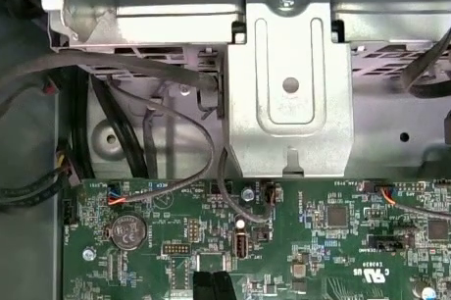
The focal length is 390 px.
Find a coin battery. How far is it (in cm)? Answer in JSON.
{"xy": [128, 230], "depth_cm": 22.5}
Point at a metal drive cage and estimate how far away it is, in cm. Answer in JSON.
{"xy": [287, 73], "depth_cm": 15.2}
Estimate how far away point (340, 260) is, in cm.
22.5
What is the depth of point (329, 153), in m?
0.149
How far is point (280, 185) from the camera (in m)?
0.229
